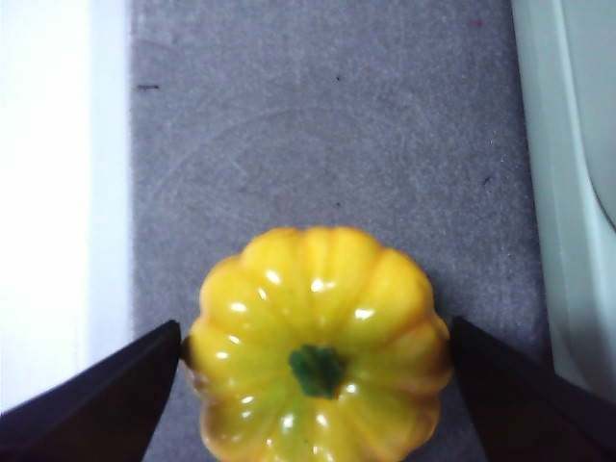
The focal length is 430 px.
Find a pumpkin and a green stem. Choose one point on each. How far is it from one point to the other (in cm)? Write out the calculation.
Pumpkin: pixel (318, 288), depth ≈ 10.5 cm
Green stem: pixel (318, 372), depth ≈ 9.8 cm
Offset across the image ≈ 1.8 cm
Depth offset = 10.5 − 9.8 = 0.7 cm
Straight-line distance = √(offset across the image² + depth offset²) = √(1.8² + 0.7²) = 1.9 cm
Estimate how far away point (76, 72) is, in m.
0.18
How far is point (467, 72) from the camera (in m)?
0.18
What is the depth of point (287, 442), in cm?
9.9
